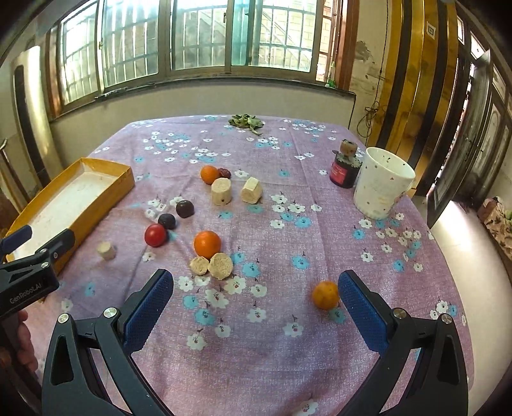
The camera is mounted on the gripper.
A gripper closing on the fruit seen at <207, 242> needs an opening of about 0.034 metres.
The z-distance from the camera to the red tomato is 0.236 metres.
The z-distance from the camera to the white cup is 0.247 metres.
